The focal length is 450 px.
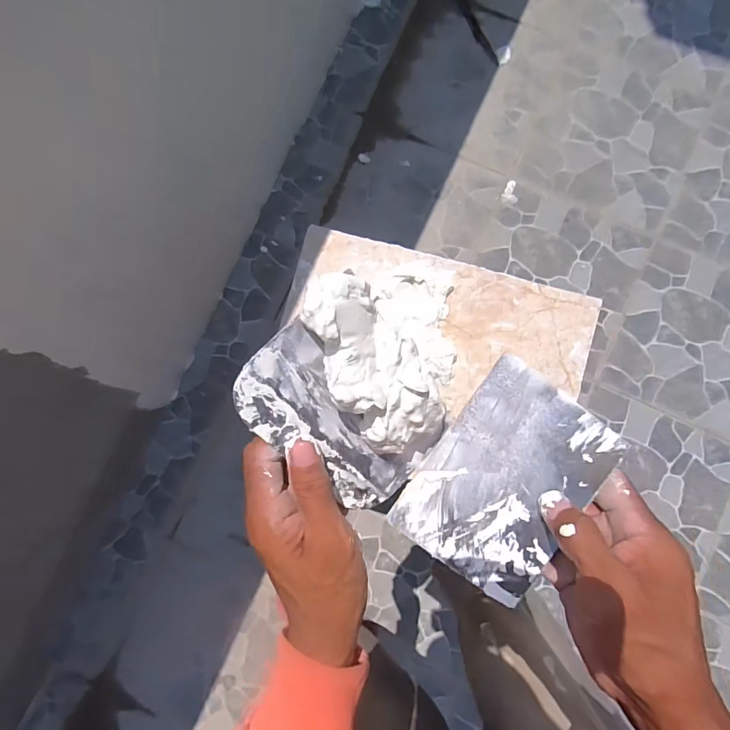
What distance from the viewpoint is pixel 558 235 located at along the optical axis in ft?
3.565

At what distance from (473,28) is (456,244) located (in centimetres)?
55.5

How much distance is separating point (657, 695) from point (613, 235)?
3.539 feet

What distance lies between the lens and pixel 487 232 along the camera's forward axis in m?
1.092

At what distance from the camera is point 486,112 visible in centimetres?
111.4

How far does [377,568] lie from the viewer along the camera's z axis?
102.4cm

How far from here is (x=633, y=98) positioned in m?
1.094

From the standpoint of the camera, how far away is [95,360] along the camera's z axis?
29.65 inches

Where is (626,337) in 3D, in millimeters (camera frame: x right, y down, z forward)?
(624, -66, 1069)

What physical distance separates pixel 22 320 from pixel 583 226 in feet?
3.707

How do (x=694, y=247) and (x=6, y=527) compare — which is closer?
(x=6, y=527)

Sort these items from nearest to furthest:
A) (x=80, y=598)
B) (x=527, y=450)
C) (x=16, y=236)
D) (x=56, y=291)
(x=527, y=450)
(x=16, y=236)
(x=56, y=291)
(x=80, y=598)

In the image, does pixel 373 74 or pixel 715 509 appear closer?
pixel 715 509

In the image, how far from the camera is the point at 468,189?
3.613 feet

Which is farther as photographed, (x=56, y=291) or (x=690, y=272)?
(x=690, y=272)

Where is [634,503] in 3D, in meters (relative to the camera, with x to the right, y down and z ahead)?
(0.147, 0.075, 0.245)

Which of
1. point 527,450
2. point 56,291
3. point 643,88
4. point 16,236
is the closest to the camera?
point 527,450

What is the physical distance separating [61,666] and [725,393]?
1.587 metres

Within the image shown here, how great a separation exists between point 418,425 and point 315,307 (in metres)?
0.098

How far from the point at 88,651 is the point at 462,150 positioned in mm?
1451

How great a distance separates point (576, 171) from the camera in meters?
1.091

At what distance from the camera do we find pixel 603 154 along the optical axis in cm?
108.9

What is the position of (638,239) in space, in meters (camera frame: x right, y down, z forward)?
(0.649, -0.297, 1.064)
